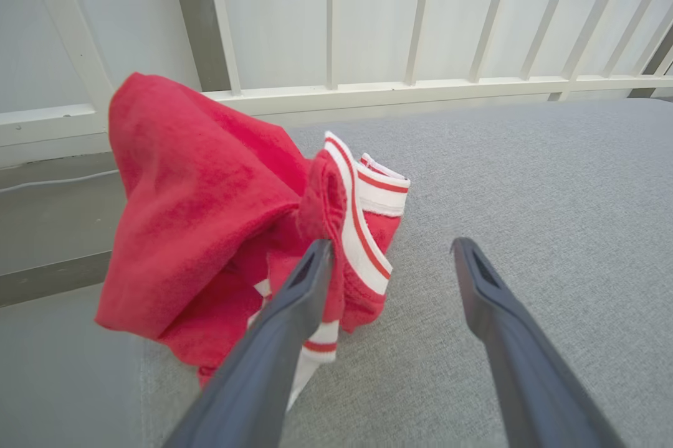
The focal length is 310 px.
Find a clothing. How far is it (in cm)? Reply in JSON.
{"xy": [194, 206], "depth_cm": 14.3}
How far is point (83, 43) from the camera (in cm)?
42.8
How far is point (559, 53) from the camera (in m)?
0.87
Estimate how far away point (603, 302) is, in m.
0.20
